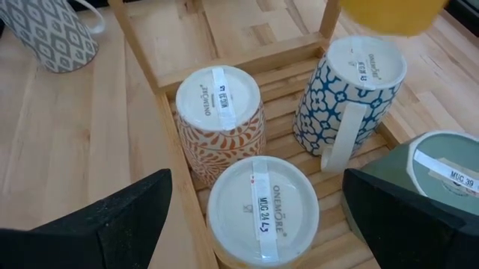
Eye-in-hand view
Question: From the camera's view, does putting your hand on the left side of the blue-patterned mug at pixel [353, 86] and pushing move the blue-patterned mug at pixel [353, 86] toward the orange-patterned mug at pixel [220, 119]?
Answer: no

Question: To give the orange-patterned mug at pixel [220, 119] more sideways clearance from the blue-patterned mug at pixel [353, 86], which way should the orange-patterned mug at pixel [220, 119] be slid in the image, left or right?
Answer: left

